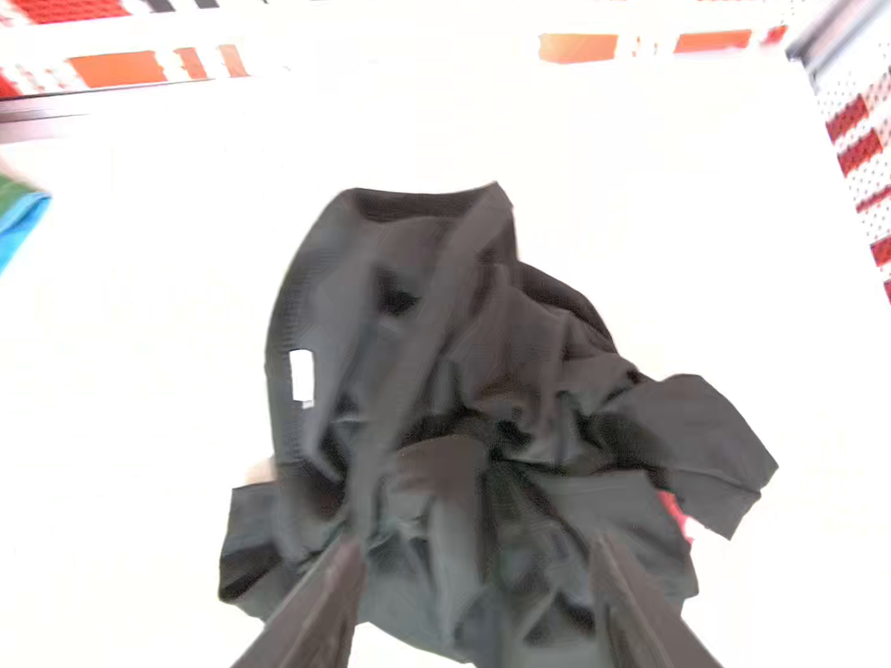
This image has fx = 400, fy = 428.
1. What is the forward (approach-axis) distance from the jaw tips to the cloth at pixel (483, 444)? I need it in centimeters. Tell me briefly.
About 6.7 cm, forward only.
2. Exercise: find the lateral displacement from the fingertips to the cloth at pixel (483, 444). I need it in centimeters. Reply in plain English.
Roughly 0.3 cm to the right for the cloth at pixel (483, 444).
